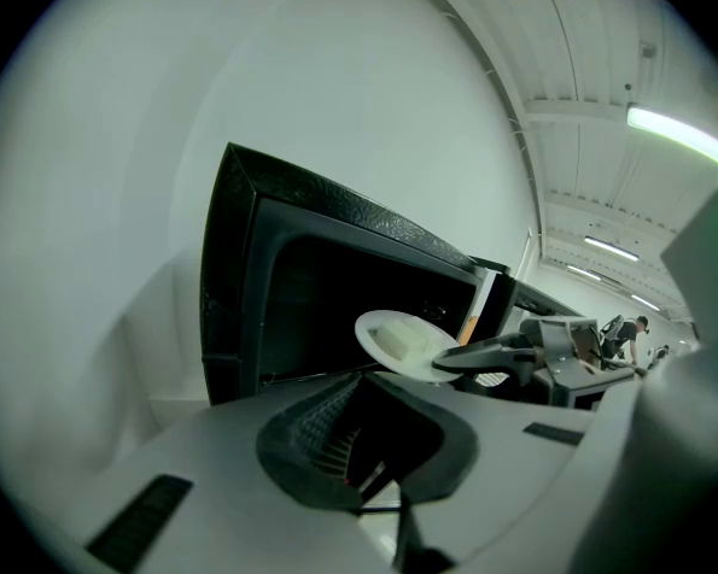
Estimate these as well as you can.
Operator: Is pixel (453, 367) more remote from the camera than pixel (466, 315)?
Robot: No
Operator: Distance between pixel (447, 359) and pixel (257, 268) please
Roughly is fine. Say it as you would aloud.
Robot: Eight inches
Operator: Along the viewing direction, how far away is pixel (447, 359)? Roughly is fine. Say it as you would aloud.
Robot: Seven inches
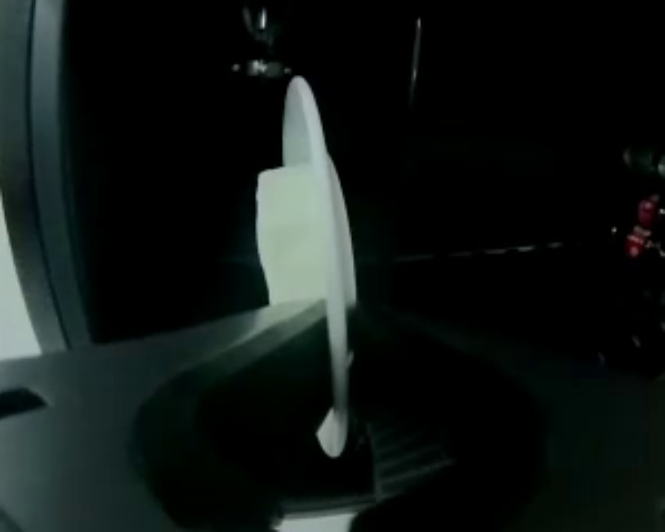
Operator: Is pixel (637, 214) more remote from the camera than pixel (58, 252)?
Robot: Yes
Operator: Distance between pixel (65, 92) and pixel (63, 310) please
Roughly is fine. Say it as you would aloud.
Robot: Four inches
Operator: Along the viewing direction, how far away is pixel (65, 92)? Roughly is fine. Say it as you would aloud.
Robot: Four inches
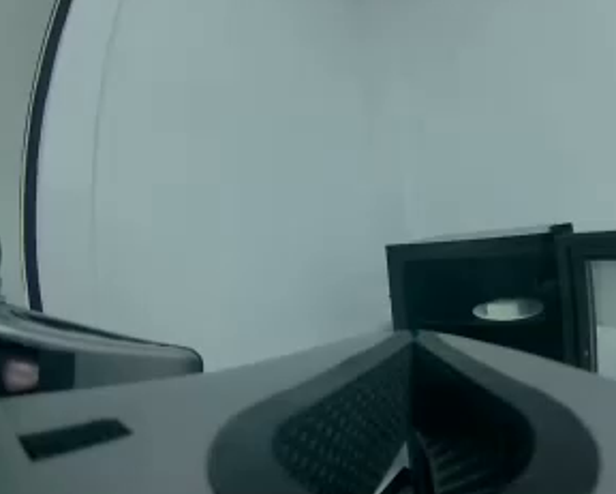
Operator: Is pixel (548, 45) more remote from the camera than pixel (379, 150)?
Robot: No
Operator: Distance between pixel (426, 101) and pixel (379, 150) please
Roughly is fine. Say it as you would aloud.
Robot: Ten inches
Operator: Along the viewing direction, how far away is pixel (418, 238)? Roughly is fine. Say it as you would aloud.
Robot: Forty-four inches
